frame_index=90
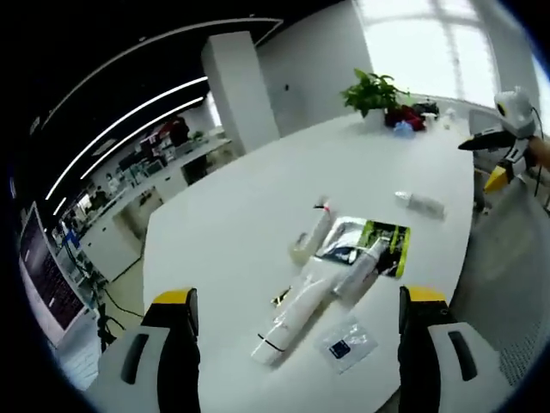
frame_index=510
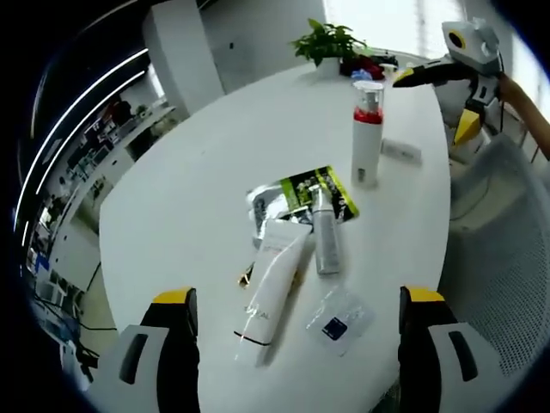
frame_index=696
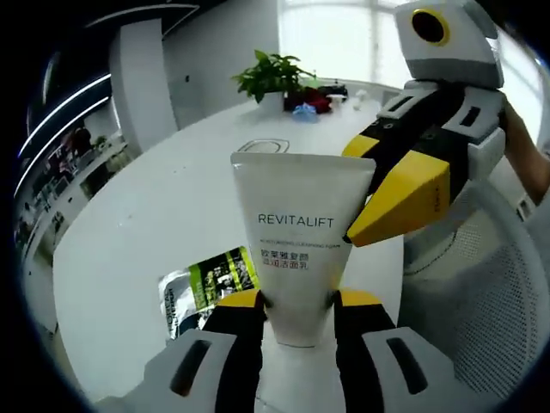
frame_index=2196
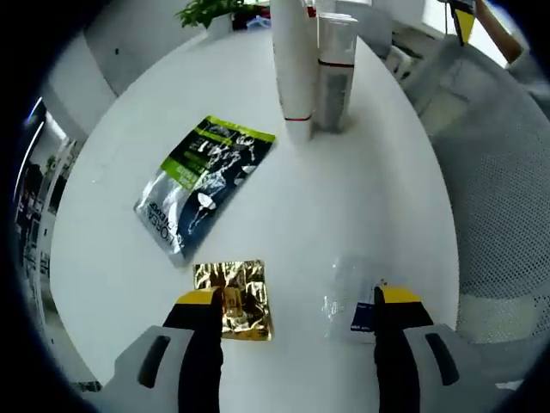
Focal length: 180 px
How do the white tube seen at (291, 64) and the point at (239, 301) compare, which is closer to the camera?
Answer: The white tube seen at (291, 64)
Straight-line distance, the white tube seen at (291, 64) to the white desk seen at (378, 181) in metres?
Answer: 0.123 m
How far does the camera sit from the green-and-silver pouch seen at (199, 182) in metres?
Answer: 0.166 m
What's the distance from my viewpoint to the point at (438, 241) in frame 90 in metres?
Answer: 0.260 m
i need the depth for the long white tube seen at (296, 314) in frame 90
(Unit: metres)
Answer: 0.222 m
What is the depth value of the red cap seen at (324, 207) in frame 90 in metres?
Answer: 0.382 m
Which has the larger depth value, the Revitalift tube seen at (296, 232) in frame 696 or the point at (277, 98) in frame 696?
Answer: The point at (277, 98) in frame 696
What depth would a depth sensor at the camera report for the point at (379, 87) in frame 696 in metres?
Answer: 1.461 m
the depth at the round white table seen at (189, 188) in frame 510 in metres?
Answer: 0.375 m
